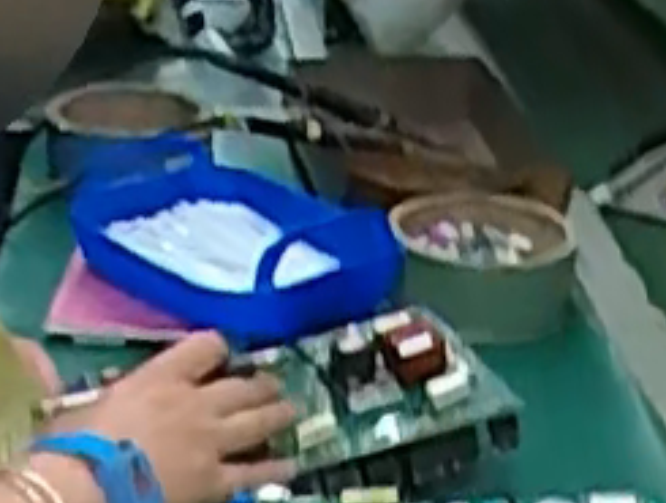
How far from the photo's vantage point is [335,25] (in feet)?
5.208

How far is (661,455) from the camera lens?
85.1cm

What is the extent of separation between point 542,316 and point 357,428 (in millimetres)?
256

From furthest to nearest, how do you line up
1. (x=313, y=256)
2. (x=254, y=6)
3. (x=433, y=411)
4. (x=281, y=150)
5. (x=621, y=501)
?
(x=254, y=6) > (x=281, y=150) > (x=313, y=256) > (x=433, y=411) > (x=621, y=501)

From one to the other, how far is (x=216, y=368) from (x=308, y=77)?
0.544 m

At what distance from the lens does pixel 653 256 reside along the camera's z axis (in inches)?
43.73

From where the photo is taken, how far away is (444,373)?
33.11 inches

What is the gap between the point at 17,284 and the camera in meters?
1.102

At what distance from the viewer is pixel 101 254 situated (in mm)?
1003

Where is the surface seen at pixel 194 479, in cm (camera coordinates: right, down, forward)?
(-6.3, 10.4, 72.5)

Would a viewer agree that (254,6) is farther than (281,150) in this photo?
Yes

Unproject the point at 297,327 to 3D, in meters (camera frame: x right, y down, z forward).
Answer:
(-0.021, 0.046, 0.968)

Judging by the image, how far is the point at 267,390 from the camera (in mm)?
787

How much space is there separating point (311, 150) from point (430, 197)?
0.106m

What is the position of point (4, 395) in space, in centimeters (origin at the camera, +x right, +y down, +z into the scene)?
(-17.1, 7.5, 82.3)

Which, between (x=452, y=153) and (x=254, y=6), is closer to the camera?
(x=452, y=153)

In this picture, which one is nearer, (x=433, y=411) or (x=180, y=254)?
(x=433, y=411)

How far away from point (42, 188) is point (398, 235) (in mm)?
254

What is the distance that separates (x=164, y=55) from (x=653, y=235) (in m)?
0.450

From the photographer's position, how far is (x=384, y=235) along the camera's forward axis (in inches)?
38.87

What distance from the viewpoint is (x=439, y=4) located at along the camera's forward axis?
57.05 inches

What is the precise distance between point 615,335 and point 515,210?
106mm

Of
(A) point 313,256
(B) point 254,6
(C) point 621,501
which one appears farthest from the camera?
(B) point 254,6
